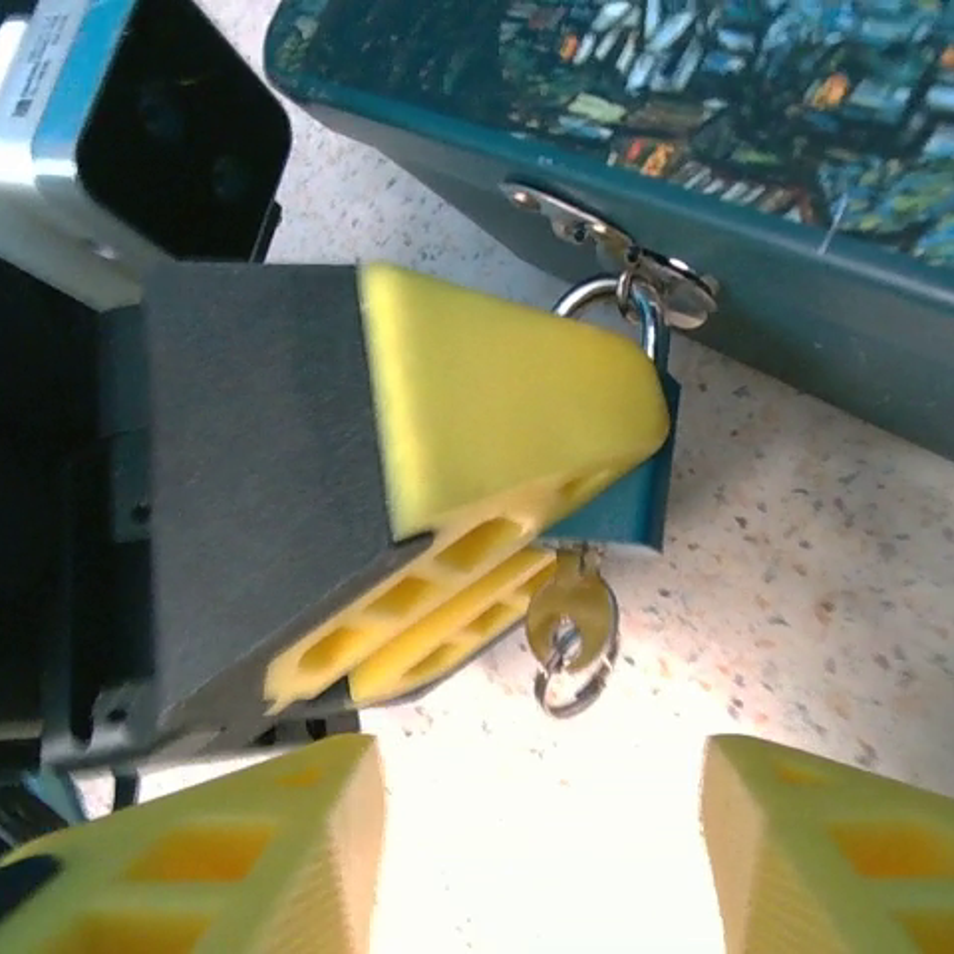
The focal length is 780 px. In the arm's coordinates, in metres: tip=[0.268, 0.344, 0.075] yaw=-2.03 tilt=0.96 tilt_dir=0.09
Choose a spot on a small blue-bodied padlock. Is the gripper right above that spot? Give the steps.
Small blue-bodied padlock: at (635, 509)
Where the gripper would land: (751, 760)
Gap right in the picture ≈ 0.010 m (measured in the arm's xy plane; from this camera angle, the point appears left of the landing spot)
Gap up in the picture ≈ 0.033 m
Picture right, in the arm's axes = (cos(yaw), sin(yaw)) = (cos(-2.03), sin(-2.03)) = (-0.443, -0.896)
Picture up, in the arm's axes = (-sin(yaw), cos(yaw)) = (0.896, -0.443)
Move = gap right × picture right + gap up × picture up = 0.010 × (-0.443, -0.896) + 0.033 × (0.896, -0.443) = (0.025, -0.024) m
New position = tip + move = (0.268, 0.344) + (0.025, -0.024) = (0.293, 0.320) m
Length of the move = √(0.025² + (-0.024)²) = 0.035 m
Lined up (within 0.02 m)? 0.035 ≥ 0.02, so no
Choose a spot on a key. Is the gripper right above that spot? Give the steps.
Key: at (571, 603)
Where the gripper would land: (751, 760)
Gap right in the picture ≈ -0.001 m
Gap up in the picture ≈ 0.022 m
Picture right, in the arm's axes = (cos(yaw), sin(yaw)) = (cos(-2.03), sin(-2.03)) = (-0.443, -0.896)
Picture up, in the arm's axes = (-sin(yaw), cos(yaw)) = (0.896, -0.443)
Move = gap right × picture right + gap up × picture up = -0.001 × (-0.443, -0.896) + 0.022 × (0.896, -0.443) = (0.020, -0.009) m
New position = tip + move = (0.268, 0.344) + (0.020, -0.009) = (0.288, 0.335) m
Length of the move = √(0.020² + (-0.009)²) = 0.022 m
Lined up (within 0.02 m)? 0.022 ≥ 0.02, so no
